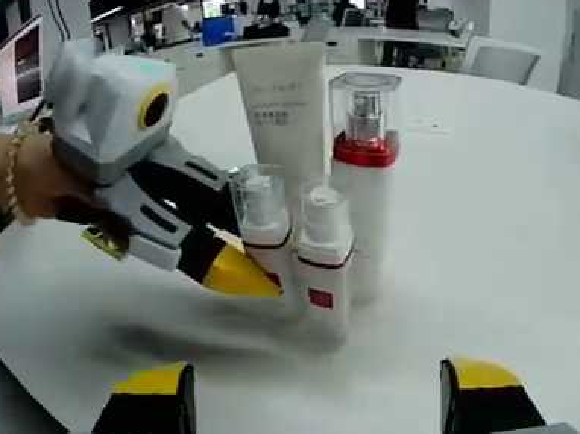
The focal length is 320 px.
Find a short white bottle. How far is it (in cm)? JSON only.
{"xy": [324, 248], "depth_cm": 17.1}
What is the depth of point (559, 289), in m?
0.238
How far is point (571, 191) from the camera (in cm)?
36.1
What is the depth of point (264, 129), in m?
0.203
